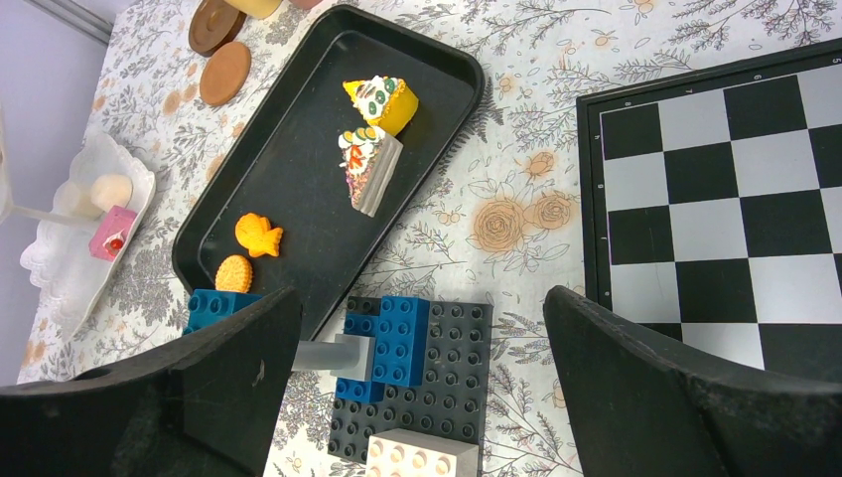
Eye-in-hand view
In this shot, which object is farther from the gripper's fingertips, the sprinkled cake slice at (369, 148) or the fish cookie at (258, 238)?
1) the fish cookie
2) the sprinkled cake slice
1)

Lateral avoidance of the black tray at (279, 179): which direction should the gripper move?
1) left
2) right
2)

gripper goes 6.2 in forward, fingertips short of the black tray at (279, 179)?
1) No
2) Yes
2)

